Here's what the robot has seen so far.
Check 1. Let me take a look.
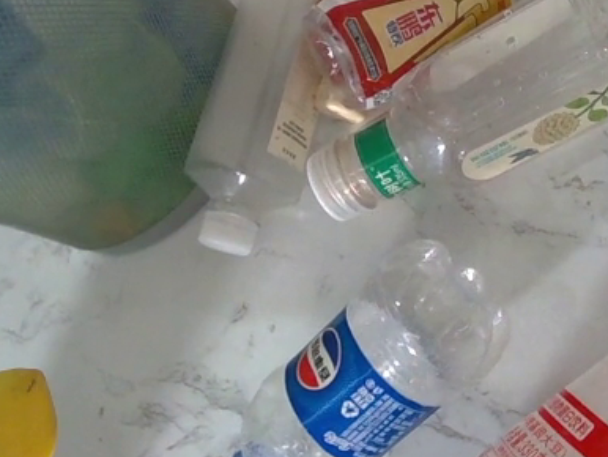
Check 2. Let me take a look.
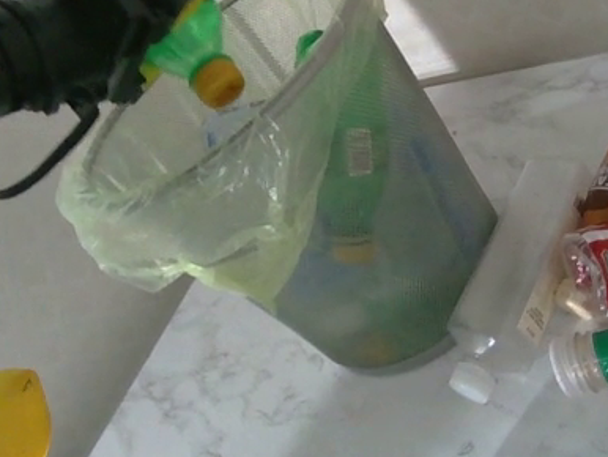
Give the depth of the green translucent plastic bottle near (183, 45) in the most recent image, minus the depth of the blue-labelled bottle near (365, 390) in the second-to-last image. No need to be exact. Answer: 13 cm
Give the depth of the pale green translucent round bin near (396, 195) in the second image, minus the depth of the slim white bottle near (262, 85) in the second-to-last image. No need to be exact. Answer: 9 cm
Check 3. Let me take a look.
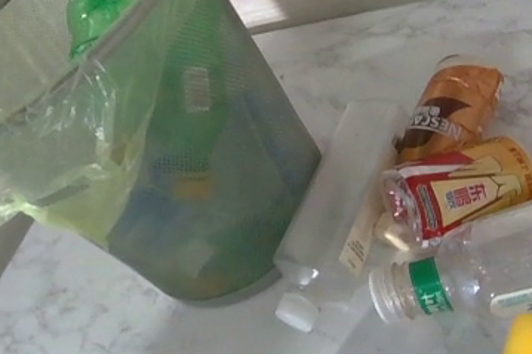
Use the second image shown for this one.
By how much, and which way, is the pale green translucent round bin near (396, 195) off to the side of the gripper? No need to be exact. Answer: right 3 cm
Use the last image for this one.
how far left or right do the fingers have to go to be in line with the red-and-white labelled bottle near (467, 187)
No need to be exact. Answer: right 17 cm
